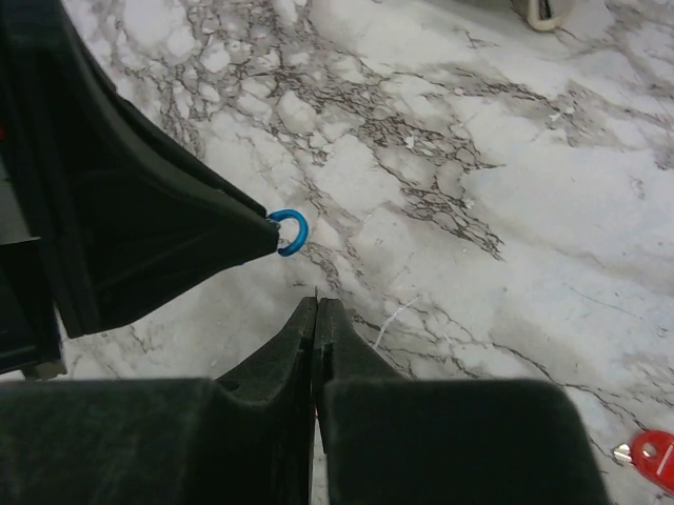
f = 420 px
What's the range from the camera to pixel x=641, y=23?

0.253m

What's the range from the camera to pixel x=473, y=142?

0.250m

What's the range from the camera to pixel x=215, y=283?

0.256m

